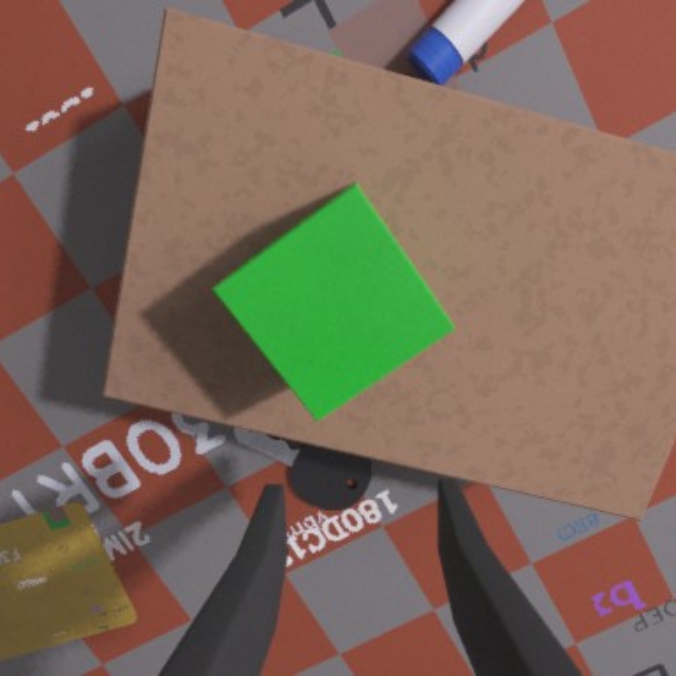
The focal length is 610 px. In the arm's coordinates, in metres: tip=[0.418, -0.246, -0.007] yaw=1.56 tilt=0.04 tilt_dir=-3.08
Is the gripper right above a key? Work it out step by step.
Key: pixel (315, 470)
Going straight down, the gripper lands at: (358, 381)
Offset right in the image: about -0.016 m
Offset up in the image: about -0.032 m
Image right, in the arm's axes = (cos(yaw), sin(yaw)) = (cos(1.56), sin(1.56)) = (0.011, 1.000)
Image up, in the arm's axes = (-sin(yaw), cos(yaw)) = (-1.000, 0.011)
Move = offset right * image right + offset up * image up = -0.016 * (0.011, 1.000) + (-0.032) * (-1.000, 0.011) = (0.032, -0.016) m
Goal = tip + move = (0.418, -0.246) + (0.032, -0.016) = (0.450, -0.262) m
Length of the move = sqrt(0.032^2 + (-0.016)^2) = 0.036 m
Lined up (within 0.02 m)? 0.036 >= 0.02, so no
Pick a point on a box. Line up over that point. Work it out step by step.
Box: pixel (493, 224)
Going straight down, the gripper lands at: (358, 381)
Offset right in the image: about 0.032 m
Offset up in the image: about 0.057 m
Image right, in the arm's axes = (cos(yaw), sin(yaw)) = (cos(1.56), sin(1.56)) = (0.011, 1.000)
Image up, in the arm's axes = (-sin(yaw), cos(yaw)) = (-1.000, 0.011)
Move = offset right * image right + offset up * image up = 0.032 * (0.011, 1.000) + 0.057 * (-1.000, 0.011) = (-0.057, 0.033) m
Goal = tip + move = (0.418, -0.246) + (-0.057, 0.033) = (0.361, -0.213) m
Length of the move = sqrt((-0.057)^2 + 0.033^2) = 0.066 m
Lined up before moving (within 0.02 m)? 0.066 >= 0.02, so no
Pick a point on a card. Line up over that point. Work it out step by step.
Card: pixel (14, 590)
Going straight down, the gripper lands at: (358, 381)
Offset right in the image: about -0.130 m
Offset up in the image: about -0.078 m
Image right, in the arm's axes = (cos(yaw), sin(yaw)) = (cos(1.56), sin(1.56)) = (0.011, 1.000)
Image up, in the arm's axes = (-sin(yaw), cos(yaw)) = (-1.000, 0.011)
Move = offset right * image right + offset up * image up = -0.130 * (0.011, 1.000) + (-0.078) * (-1.000, 0.011) = (0.077, -0.131) m
Goal = tip + move = (0.418, -0.246) + (0.077, -0.131) = (0.495, -0.377) m
Length of the move = sqrt(0.077^2 + (-0.131)^2) = 0.152 m
Lined up before moving (within 0.02 m)? 0.152 >= 0.02, so no
